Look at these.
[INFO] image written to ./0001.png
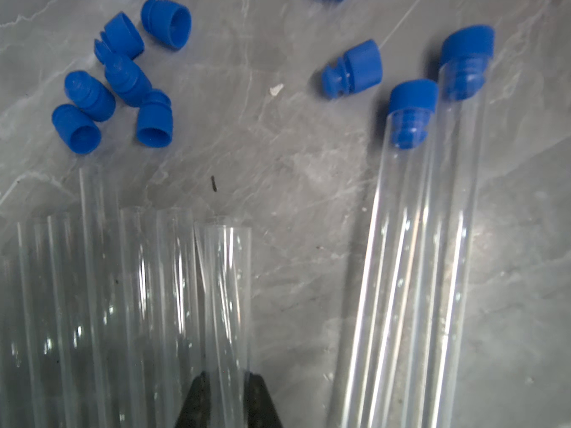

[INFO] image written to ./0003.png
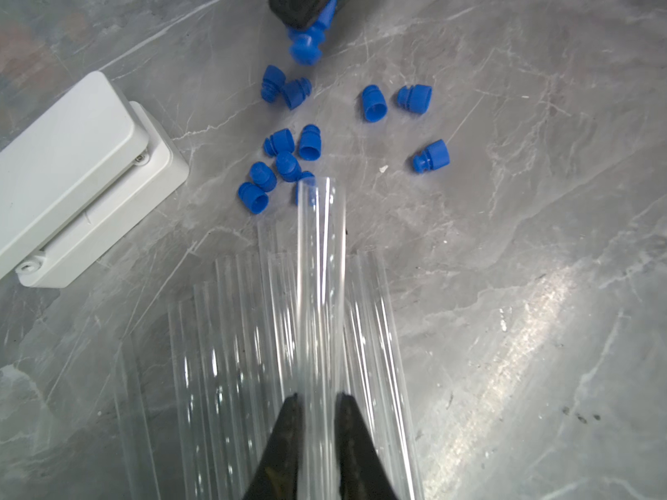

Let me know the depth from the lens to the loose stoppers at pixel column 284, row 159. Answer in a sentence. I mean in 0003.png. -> It's about 18.8 centimeters away.
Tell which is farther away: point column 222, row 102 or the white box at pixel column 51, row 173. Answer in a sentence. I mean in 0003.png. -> Point column 222, row 102 is further away.
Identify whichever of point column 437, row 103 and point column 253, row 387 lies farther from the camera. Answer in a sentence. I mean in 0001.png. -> That would be point column 437, row 103.
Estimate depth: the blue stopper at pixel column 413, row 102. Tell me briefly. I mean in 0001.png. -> Roughly 11.5 centimeters.
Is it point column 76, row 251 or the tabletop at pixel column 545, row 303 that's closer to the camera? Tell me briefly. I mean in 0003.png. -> The tabletop at pixel column 545, row 303, it seems.
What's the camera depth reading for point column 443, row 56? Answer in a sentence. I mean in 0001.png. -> That's 12.4 centimeters.
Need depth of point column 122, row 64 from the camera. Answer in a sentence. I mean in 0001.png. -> I'd estimate 11.1 centimeters.
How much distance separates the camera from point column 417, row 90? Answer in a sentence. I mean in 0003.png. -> I'd say 18.5 centimeters.
